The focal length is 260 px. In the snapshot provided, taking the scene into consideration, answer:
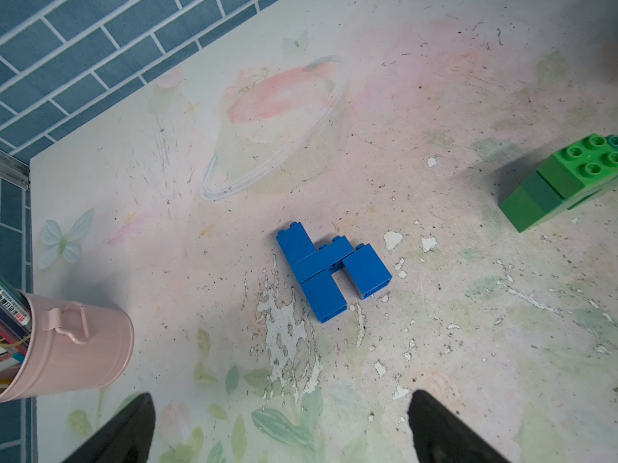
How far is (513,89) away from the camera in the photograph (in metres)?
0.34

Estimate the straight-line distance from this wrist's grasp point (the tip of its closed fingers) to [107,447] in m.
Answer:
0.05

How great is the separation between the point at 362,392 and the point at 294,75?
1.311 ft

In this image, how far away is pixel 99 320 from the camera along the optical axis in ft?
0.85

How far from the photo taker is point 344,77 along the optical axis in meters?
0.38

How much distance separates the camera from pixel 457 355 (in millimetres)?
248

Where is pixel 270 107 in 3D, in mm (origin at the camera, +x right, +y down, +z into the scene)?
(-60, -169, 389)

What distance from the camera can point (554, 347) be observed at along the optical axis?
24.2 cm

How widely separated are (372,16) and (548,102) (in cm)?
25.3

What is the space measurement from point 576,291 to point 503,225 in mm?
75

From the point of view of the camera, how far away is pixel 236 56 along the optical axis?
0.44 meters

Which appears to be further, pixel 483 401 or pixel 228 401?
pixel 228 401

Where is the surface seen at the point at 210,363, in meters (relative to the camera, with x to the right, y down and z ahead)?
(-0.111, 0.138, 0.274)

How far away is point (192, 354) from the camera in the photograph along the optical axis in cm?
28.0

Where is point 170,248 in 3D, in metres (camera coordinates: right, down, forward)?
(-0.189, 0.022, 0.333)

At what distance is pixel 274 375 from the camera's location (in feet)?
0.86

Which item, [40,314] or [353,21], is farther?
[353,21]

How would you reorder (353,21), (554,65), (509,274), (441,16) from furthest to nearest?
(353,21) > (441,16) > (554,65) > (509,274)

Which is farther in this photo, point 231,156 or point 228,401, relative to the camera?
point 231,156

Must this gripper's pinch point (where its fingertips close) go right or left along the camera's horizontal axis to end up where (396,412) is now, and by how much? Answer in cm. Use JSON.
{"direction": "right", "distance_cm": 8.8}

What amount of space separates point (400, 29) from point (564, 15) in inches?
7.06

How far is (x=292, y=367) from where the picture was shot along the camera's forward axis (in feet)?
0.86

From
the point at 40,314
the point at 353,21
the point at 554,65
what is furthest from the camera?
the point at 353,21

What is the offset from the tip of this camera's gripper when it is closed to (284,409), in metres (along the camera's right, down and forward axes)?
(-0.015, 0.111, 0.157)

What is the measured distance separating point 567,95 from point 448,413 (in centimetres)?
38.6

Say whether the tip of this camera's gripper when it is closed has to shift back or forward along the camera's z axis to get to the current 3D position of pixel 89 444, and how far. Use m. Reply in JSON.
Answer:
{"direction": "back", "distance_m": 0.031}

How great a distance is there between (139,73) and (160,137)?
156 millimetres
